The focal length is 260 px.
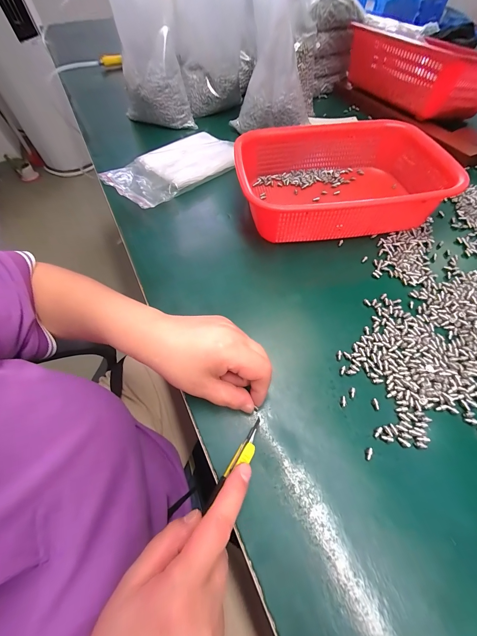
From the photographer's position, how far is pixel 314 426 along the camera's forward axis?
24.1 centimetres

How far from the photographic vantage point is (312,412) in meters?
0.248

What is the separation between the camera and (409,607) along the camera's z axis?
0.586ft

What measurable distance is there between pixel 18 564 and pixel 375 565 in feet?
0.754

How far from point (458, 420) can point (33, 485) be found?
0.342m

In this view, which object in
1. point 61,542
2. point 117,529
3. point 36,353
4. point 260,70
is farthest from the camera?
point 260,70

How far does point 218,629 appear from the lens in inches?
6.11

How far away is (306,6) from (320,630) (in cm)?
81.3

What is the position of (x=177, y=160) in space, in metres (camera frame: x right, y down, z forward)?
(-0.110, -0.288, 0.464)

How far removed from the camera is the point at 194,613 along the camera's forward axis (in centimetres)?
14.4

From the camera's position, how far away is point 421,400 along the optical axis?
0.791ft

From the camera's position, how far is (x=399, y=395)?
245 millimetres

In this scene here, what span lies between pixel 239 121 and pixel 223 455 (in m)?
0.588

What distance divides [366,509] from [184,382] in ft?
0.578

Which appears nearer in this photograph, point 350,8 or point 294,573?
point 294,573

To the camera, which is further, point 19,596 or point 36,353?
point 36,353

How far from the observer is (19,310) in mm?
247

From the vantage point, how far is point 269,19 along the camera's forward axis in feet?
1.209

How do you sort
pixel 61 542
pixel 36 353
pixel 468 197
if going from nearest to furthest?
1. pixel 61 542
2. pixel 36 353
3. pixel 468 197

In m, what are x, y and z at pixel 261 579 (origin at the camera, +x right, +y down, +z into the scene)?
(0.017, 0.185, 0.190)

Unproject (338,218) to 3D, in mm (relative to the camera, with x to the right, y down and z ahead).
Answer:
(126, -126, 317)

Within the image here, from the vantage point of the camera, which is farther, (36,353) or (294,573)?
(36,353)

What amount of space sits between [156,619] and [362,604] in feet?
0.450
